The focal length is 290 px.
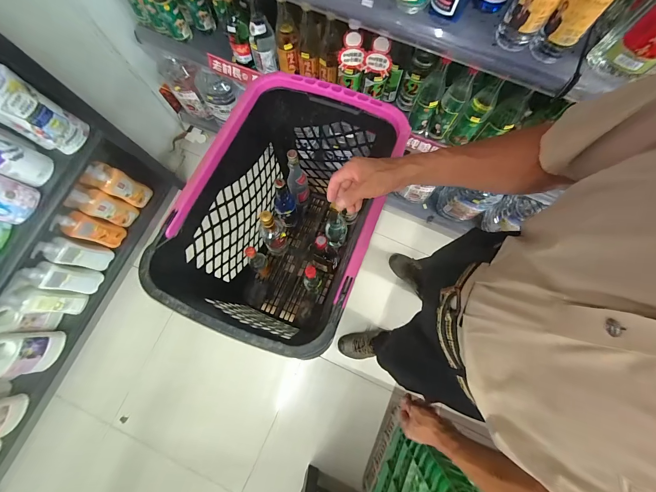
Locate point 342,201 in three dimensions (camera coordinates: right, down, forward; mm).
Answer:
(23, -73, 474)

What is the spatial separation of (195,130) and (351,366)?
1315 mm

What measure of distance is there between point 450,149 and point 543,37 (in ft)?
1.073

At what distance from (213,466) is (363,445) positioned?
61.6cm

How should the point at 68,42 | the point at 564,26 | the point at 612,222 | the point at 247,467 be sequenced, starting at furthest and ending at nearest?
the point at 247,467 → the point at 68,42 → the point at 564,26 → the point at 612,222

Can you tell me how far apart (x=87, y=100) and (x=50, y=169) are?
0.381 metres

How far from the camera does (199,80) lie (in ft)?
3.304

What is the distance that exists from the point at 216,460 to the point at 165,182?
3.853ft

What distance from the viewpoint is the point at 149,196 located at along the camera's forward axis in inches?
46.57

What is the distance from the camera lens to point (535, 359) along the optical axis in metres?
0.245

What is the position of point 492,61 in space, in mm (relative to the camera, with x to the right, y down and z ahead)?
(320, -358, 557)

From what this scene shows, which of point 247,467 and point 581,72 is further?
point 247,467

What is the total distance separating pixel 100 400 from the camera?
1118mm

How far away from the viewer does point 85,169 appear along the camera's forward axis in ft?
3.008

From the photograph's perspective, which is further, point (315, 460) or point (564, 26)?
point (315, 460)

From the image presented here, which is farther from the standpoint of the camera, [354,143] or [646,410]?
[354,143]

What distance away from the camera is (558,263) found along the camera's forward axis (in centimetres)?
24.1

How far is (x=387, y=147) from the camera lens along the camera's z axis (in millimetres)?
729

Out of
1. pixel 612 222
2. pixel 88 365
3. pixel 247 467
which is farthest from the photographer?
pixel 247 467

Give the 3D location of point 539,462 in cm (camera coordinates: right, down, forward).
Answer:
(19.1, 19.5, 25.9)

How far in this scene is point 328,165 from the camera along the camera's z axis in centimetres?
87.7

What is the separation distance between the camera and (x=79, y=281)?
105.6cm

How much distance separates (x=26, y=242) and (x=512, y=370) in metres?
1.260
